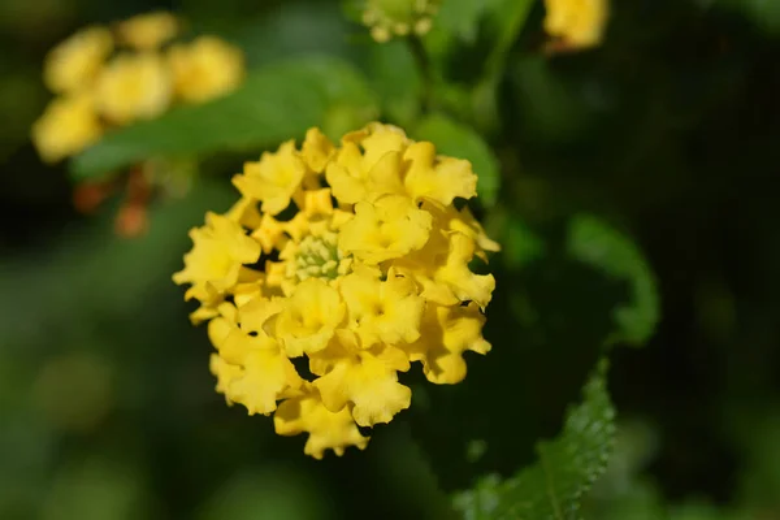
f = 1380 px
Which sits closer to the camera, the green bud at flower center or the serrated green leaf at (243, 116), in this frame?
the green bud at flower center
